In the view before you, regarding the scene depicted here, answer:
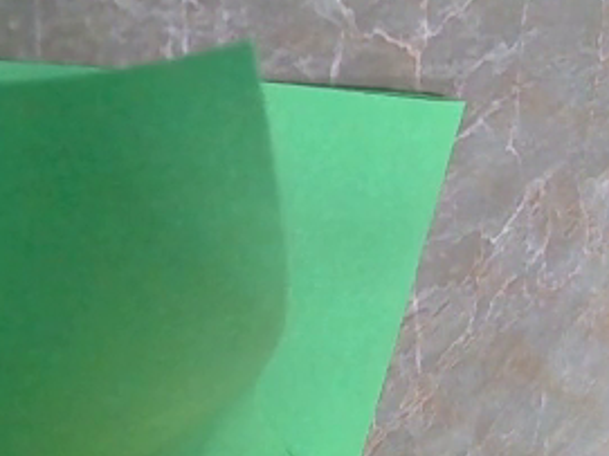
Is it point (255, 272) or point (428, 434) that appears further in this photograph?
point (428, 434)

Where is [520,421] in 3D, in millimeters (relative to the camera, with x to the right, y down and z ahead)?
(38, 35, 166)

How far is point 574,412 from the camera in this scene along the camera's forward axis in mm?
190

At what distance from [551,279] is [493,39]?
0.056 meters

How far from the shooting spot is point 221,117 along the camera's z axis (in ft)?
0.244

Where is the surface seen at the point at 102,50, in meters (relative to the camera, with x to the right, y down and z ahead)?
(-0.015, -0.013, 0.064)

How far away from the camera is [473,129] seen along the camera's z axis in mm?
112

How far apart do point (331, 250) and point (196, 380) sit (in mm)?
21

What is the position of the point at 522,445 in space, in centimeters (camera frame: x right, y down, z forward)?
(4.0, 4.1, 17.2)

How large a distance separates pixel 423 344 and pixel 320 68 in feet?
0.171

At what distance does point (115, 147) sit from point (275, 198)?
2.2 cm

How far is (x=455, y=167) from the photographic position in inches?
4.42

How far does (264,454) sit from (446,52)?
0.160 ft

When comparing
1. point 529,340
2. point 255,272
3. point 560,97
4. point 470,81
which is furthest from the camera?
point 529,340

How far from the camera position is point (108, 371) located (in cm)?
7.4

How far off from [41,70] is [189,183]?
1.8cm

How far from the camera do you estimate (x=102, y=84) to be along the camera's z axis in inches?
2.42

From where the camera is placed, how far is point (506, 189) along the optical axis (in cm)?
12.6

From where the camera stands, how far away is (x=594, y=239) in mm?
160

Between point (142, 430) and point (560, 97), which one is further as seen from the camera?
point (560, 97)

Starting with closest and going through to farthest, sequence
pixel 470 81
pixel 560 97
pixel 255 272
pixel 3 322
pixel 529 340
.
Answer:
1. pixel 3 322
2. pixel 255 272
3. pixel 470 81
4. pixel 560 97
5. pixel 529 340

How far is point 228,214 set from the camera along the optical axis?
79 mm

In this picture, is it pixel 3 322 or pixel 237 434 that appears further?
pixel 237 434
